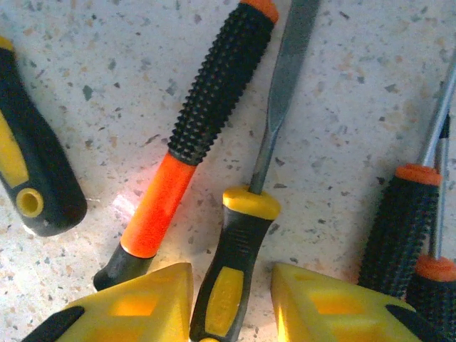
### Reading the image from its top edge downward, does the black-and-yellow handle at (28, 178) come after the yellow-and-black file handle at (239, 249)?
no

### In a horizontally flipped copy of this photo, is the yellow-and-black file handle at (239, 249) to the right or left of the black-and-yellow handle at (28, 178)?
left

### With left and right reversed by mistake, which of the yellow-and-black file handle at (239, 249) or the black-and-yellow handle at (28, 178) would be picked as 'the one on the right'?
the black-and-yellow handle

